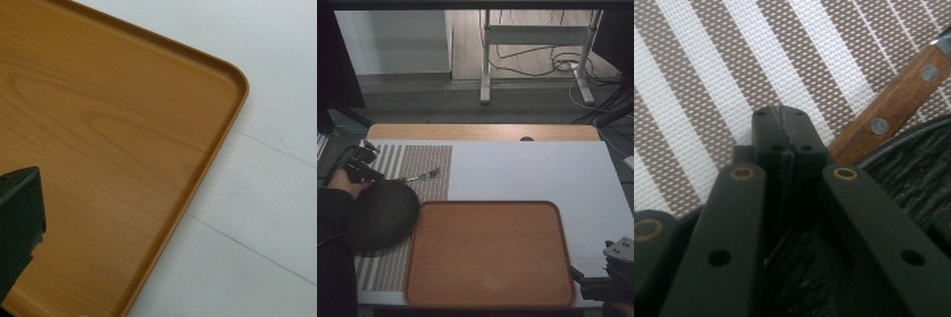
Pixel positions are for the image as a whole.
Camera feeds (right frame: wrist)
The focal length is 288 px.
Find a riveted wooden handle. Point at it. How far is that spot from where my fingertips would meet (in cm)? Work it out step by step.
Where the fingertips would meet: pixel (770, 146), depth ≈ 10.8 cm
Riveted wooden handle: pixel (892, 115), depth ≈ 10.1 cm
Ahead = object depth − fingertip depth = 10.1 − 10.8 = -0.7 cm
Right of the fingertips ≈ 4.3 cm
Down from the fingertips ≈ -1.1 cm
Distance = √(ahead² + right² + down²) = √((-0.7)² + 4.3² + (-1.1)²) = 4.5 cm
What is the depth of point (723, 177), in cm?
7.7
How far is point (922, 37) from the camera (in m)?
0.115
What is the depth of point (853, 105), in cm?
11.1
